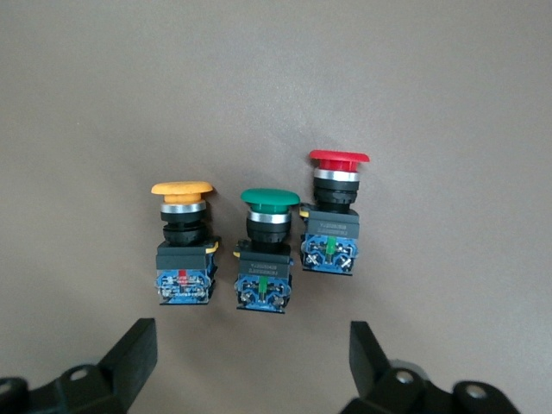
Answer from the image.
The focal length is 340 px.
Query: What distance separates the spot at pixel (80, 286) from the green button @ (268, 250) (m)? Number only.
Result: 0.15
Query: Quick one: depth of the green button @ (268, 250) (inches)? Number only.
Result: 8
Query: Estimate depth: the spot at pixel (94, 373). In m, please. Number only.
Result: 0.11
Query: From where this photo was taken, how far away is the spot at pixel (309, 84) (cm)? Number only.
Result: 23
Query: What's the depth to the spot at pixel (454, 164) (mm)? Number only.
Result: 227
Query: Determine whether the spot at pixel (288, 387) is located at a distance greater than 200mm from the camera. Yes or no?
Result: yes
